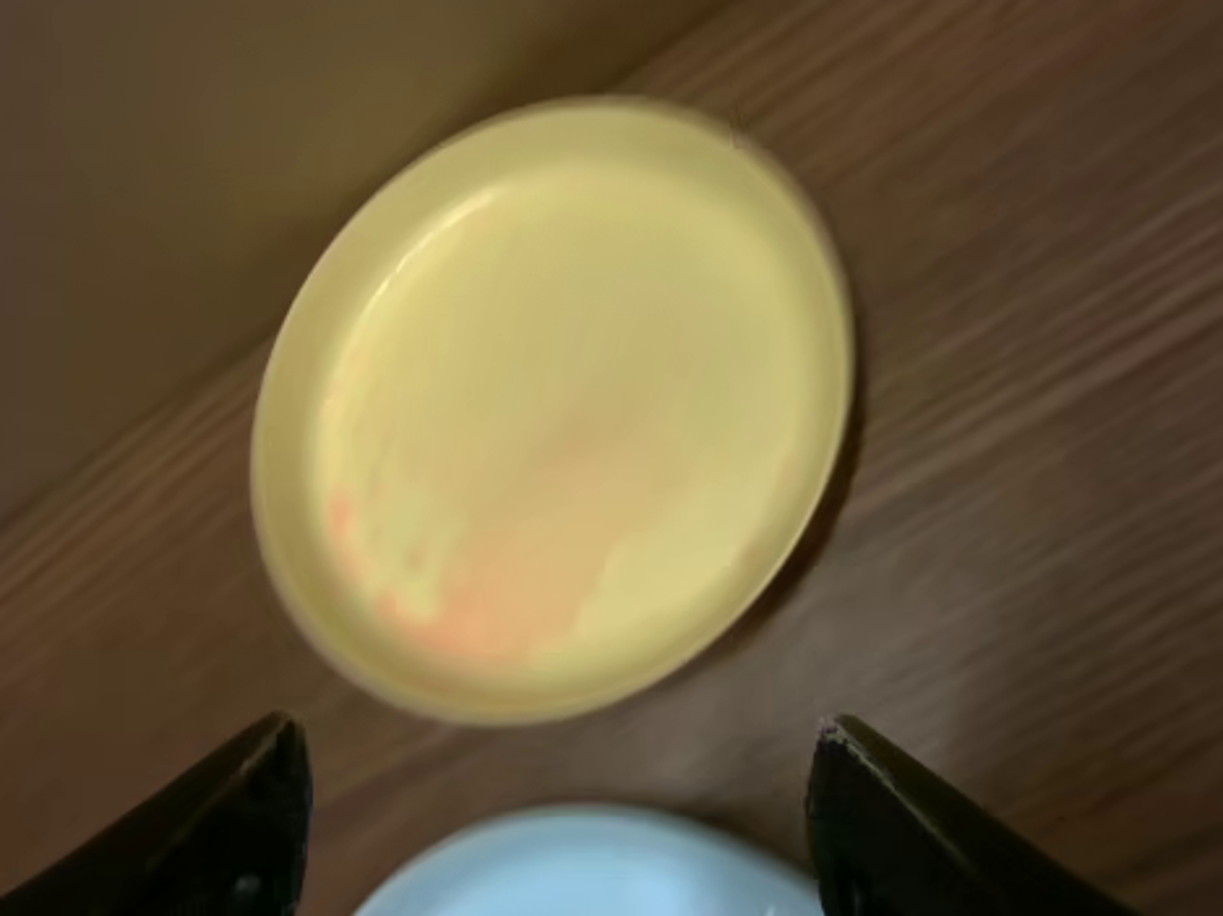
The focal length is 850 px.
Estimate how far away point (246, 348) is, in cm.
32.6
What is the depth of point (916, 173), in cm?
24.0
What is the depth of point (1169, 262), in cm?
20.6
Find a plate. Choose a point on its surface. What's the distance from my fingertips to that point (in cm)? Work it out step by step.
Where the fingertips would meet: pixel (553, 759), depth ~ 9.5 cm
Plate: pixel (559, 374), depth ~ 26.6 cm
Forward = object depth - fingertip depth = 26.6 - 9.5 = 17.1 cm
Right of the fingertips ~ 0.1 cm
Down from the fingertips ~ -5.8 cm
Straight-line distance = sqrt(forward**2 + right**2 + down**2) = sqrt(17.1**2 + 0.1**2 + (-5.8)**2) = 18.1 cm
